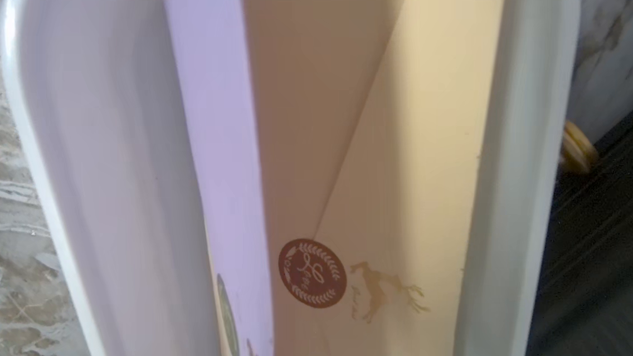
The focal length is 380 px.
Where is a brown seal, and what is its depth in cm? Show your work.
Pixel: (308, 264)
Edge pixels: (285, 245), (339, 300)
Apparent span = √((339 - 285)² + (300 - 245)²) = 77 px
Real span ≈ 2.8 cm
Distance from the camera = focal length × real span / apparent span = 380 × 2.8 / 77 = 13.8 cm
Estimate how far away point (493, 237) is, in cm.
13.7
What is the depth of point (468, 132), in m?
0.110
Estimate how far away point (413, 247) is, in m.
0.126
